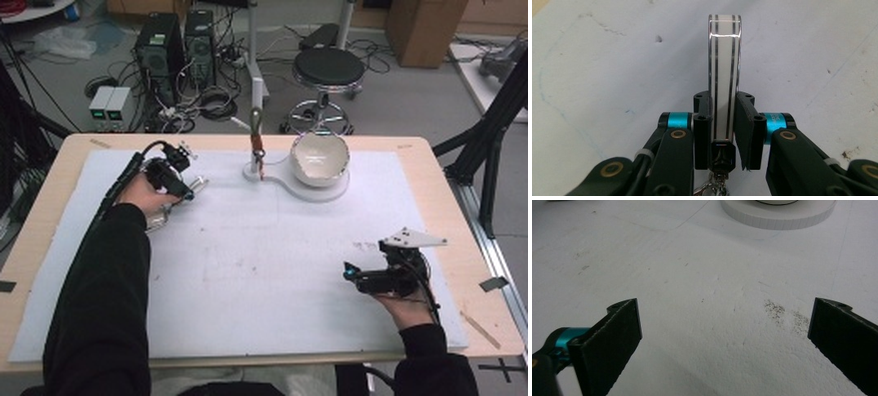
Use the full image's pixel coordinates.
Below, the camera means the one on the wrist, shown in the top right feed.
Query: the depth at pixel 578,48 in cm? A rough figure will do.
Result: 14
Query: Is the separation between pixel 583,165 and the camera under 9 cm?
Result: no
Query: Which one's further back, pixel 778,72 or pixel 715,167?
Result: pixel 778,72
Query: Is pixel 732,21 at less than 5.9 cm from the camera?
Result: no
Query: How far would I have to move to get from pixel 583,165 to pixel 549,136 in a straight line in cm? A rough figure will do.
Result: 3
